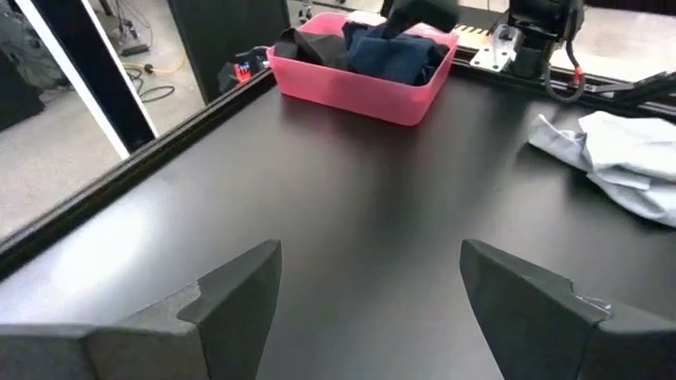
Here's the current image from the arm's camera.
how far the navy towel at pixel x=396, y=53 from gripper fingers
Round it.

0.40 m

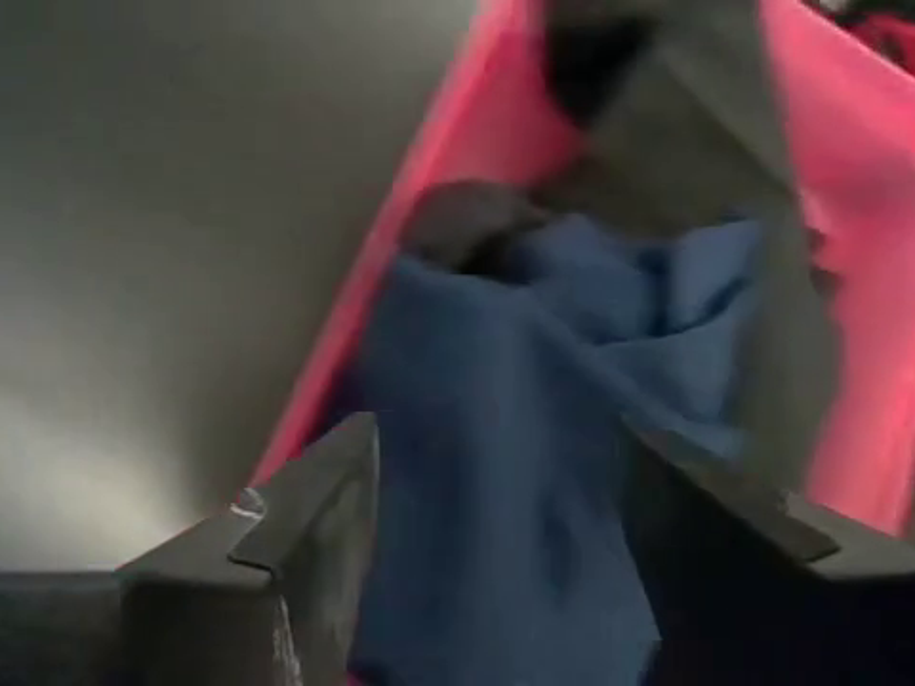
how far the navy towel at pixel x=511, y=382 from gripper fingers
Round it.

0.03 m

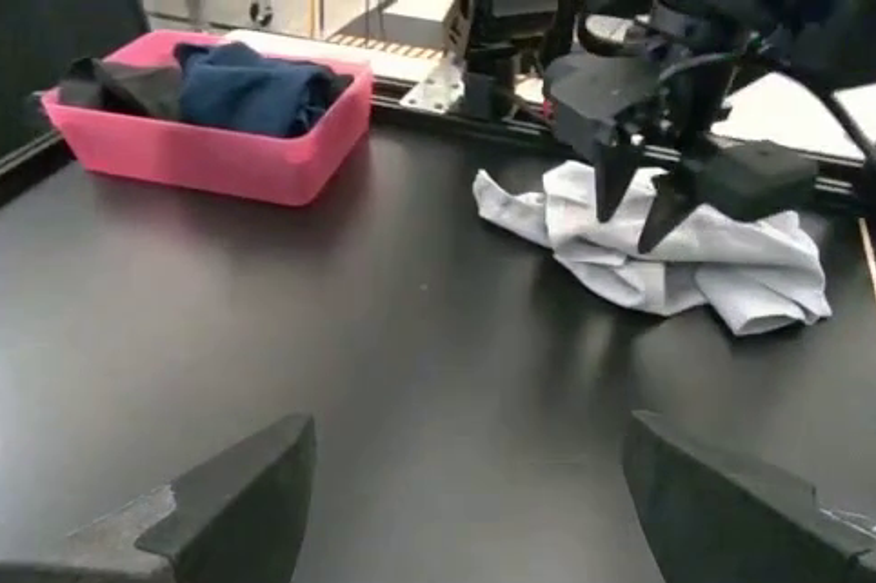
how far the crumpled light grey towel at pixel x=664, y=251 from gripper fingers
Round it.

0.36 m

